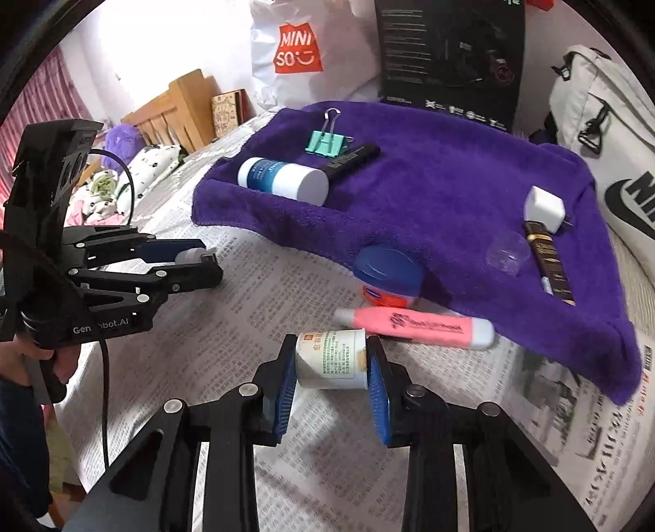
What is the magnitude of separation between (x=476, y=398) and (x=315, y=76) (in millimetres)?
411

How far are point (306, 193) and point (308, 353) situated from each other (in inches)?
4.52

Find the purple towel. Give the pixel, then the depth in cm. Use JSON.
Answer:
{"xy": [430, 196], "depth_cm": 18.5}

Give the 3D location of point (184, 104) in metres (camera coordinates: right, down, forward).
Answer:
(-0.488, -0.573, 0.573)

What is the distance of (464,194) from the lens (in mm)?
183

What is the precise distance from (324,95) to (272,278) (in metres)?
0.323

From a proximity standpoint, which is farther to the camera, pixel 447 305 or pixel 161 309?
pixel 161 309

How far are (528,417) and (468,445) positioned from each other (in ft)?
0.236

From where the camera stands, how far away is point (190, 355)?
0.138 m

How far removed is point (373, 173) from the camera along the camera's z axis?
21.2 centimetres

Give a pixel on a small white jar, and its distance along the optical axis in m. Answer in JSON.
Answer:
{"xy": [329, 360], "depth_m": 0.103}

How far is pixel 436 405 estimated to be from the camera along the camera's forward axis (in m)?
0.067

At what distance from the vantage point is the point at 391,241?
0.406ft

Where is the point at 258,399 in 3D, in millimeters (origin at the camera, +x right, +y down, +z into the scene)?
(-24, 39, 73)

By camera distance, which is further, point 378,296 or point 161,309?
point 161,309

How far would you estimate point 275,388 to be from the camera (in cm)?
7.8

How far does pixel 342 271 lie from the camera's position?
16.2 cm

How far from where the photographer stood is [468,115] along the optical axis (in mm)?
269
